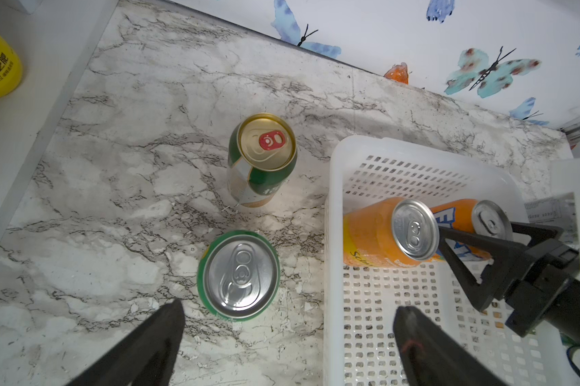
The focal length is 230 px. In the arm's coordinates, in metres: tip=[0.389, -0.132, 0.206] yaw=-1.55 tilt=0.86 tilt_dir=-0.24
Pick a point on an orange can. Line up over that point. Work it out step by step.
Orange can: at (390, 231)
Where the gripper would land: (257, 299)
Gap right in the image ≈ 0.114 m
Gap up in the image ≈ 0.050 m
Image right, in the arm's axes = (cos(yaw), sin(yaw)) = (cos(-1.55), sin(-1.55)) = (0.021, -1.000)
Image up, in the arm's axes = (-sin(yaw), cos(yaw)) = (1.000, 0.021)
Move = gap right × image right + gap up × image up = 0.114 × (0.021, -1.000) + 0.050 × (1.000, 0.021) = (0.052, -0.113) m
Target = tip + move = (0.389, -0.132) + (0.052, -0.113) = (0.441, -0.245) m
Length of the move = √(0.052² + (-0.113)²) = 0.124 m
Lined up before moving (within 0.02 m)? 0.124 ≥ 0.02, so no
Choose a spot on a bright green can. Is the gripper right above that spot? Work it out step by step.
Bright green can: at (263, 142)
Where the gripper would land: (257, 299)
Gap right in the image ≈ -0.001 m
Gap up in the image ≈ 0.118 m
Image right, in the arm's axes = (cos(yaw), sin(yaw)) = (cos(-1.55), sin(-1.55)) = (0.021, -1.000)
Image up, in the arm's axes = (-sin(yaw), cos(yaw)) = (1.000, 0.021)
Move = gap right × image right + gap up × image up = -0.001 × (0.021, -1.000) + 0.118 × (1.000, 0.021) = (0.118, 0.003) m
Target = tip + move = (0.389, -0.132) + (0.118, 0.003) = (0.507, -0.129) m
Length of the move = √(0.118² + 0.003²) = 0.118 m
Lined up (within 0.02 m)? 0.118 ≥ 0.02, so no
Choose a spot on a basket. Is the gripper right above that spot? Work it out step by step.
Basket: at (379, 169)
Where the gripper would land: (257, 299)
Gap right in the image ≈ 0.146 m
Gap up in the image ≈ 0.127 m
Image right, in the arm's axes = (cos(yaw), sin(yaw)) = (cos(-1.55), sin(-1.55)) = (0.021, -1.000)
Image up, in the arm's axes = (-sin(yaw), cos(yaw)) = (1.000, 0.021)
Move = gap right × image right + gap up × image up = 0.146 × (0.021, -1.000) + 0.127 × (1.000, 0.021) = (0.130, -0.143) m
Target = tip + move = (0.389, -0.132) + (0.130, -0.143) = (0.519, -0.275) m
Length of the move = √(0.130² + (-0.143)²) = 0.193 m
Lined up (within 0.02 m)? 0.193 ≥ 0.02, so no
